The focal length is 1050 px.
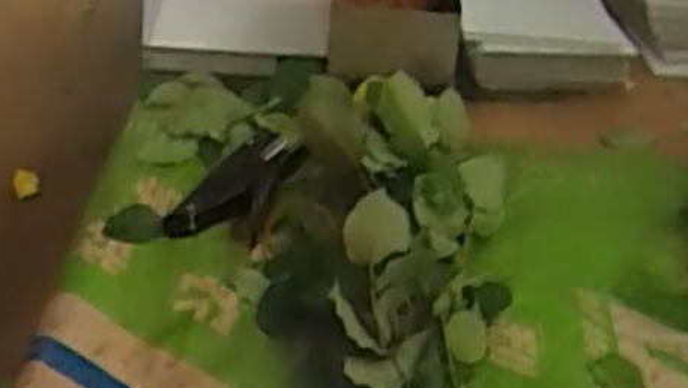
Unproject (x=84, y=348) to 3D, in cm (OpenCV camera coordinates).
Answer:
(-16.8, 10.0, 68.6)

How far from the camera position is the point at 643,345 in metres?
0.729

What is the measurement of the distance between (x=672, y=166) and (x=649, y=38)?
0.229m

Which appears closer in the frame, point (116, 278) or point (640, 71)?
point (116, 278)

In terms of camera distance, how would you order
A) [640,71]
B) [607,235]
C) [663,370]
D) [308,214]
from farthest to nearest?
[640,71]
[607,235]
[308,214]
[663,370]

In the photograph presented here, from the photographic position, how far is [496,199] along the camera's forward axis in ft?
2.741

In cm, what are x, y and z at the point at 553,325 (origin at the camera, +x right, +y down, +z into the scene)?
(14.9, 9.3, 74.2)

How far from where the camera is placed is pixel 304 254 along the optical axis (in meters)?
0.736

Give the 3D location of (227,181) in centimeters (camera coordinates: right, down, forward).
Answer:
(-9.4, -1.0, 84.5)

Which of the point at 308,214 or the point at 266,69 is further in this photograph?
the point at 266,69

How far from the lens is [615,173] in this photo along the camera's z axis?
95.2cm

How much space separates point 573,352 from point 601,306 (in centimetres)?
5.8

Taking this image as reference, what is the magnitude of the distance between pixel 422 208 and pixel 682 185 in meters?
0.291

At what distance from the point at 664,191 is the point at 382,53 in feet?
0.954

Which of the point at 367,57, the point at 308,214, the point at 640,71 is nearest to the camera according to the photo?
the point at 308,214

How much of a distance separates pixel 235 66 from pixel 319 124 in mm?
246

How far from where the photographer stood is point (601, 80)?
3.431ft

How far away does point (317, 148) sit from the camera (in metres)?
0.871

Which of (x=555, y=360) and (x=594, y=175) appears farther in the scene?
(x=594, y=175)

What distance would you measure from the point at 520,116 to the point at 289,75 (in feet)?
0.794

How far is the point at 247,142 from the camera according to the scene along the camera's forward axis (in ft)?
2.947

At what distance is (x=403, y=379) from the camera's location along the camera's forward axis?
2.125 feet

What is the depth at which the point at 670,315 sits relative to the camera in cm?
81.3
